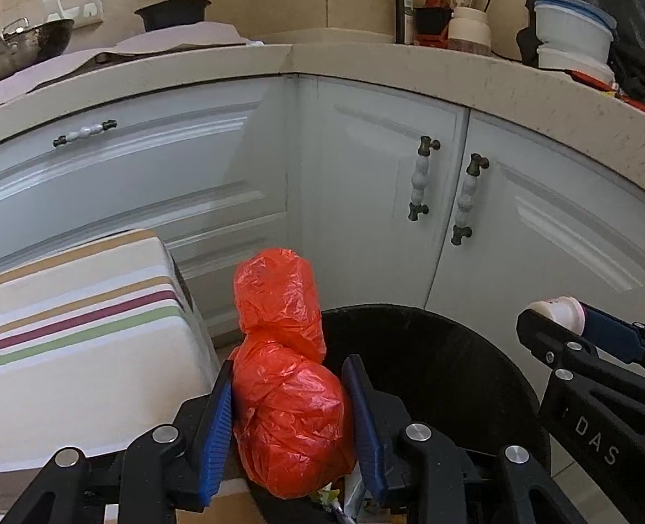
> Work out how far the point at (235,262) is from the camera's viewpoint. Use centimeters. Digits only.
77.5
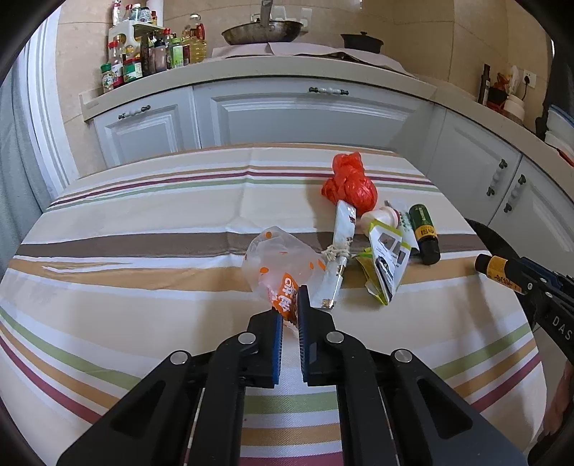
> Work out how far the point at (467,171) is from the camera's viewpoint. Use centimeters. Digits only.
49.5
